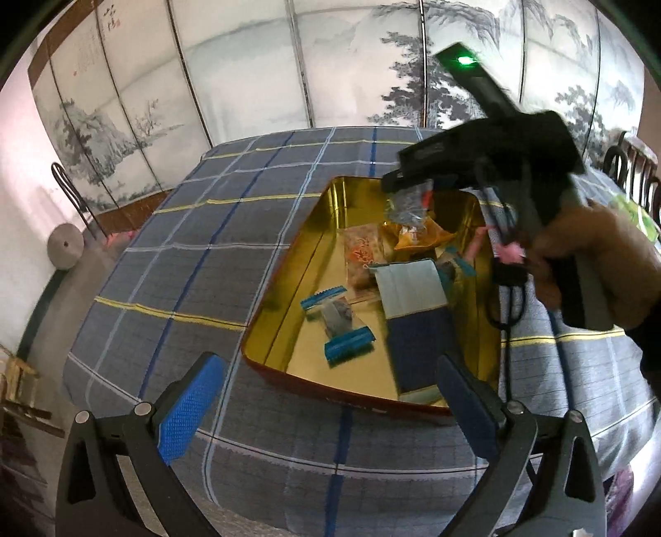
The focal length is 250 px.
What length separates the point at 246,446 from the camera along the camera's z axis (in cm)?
16.3

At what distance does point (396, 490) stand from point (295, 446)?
83 mm

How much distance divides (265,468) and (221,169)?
1.801ft

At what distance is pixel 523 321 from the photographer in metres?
0.194

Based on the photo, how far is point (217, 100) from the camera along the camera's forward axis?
85.3 cm

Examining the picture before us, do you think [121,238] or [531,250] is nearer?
[531,250]

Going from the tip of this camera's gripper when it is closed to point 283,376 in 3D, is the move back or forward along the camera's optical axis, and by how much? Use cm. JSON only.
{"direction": "forward", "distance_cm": 2.2}

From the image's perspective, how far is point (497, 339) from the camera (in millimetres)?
148

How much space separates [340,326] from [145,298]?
268 millimetres

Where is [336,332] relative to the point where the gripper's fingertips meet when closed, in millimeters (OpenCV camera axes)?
(6, 7, 73)

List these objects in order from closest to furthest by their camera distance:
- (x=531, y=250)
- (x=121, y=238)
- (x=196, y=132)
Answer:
1. (x=531, y=250)
2. (x=196, y=132)
3. (x=121, y=238)

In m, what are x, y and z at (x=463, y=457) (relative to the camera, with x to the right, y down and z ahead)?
(0.100, 0.132, 0.136)

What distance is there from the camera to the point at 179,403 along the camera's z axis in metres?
0.066

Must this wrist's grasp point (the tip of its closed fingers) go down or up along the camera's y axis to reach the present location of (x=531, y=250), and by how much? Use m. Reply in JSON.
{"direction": "up", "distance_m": 0.054}

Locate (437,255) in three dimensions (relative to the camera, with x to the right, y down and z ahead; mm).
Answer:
(109, -25, 242)

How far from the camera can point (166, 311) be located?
0.258m

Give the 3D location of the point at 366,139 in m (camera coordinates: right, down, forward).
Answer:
(0.080, -0.310, 0.493)

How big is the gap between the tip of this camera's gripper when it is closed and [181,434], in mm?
86

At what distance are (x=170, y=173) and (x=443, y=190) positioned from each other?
1.485 metres

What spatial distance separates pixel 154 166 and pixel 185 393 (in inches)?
62.55

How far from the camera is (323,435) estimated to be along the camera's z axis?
165 millimetres

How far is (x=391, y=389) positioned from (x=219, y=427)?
0.147 meters

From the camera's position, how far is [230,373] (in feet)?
0.672

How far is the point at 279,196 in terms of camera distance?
0.373 metres

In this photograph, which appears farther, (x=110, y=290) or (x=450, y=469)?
(x=110, y=290)

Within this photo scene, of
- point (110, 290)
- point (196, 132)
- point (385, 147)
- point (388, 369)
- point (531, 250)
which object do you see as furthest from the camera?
point (196, 132)
